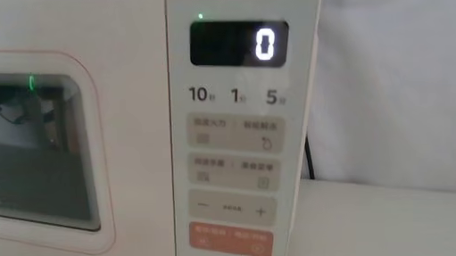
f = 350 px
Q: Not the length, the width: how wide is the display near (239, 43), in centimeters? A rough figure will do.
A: 2
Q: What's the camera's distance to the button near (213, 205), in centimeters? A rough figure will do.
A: 23
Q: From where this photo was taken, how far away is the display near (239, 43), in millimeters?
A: 185
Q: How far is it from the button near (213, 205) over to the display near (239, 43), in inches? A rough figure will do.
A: 4
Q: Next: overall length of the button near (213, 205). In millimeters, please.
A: 56
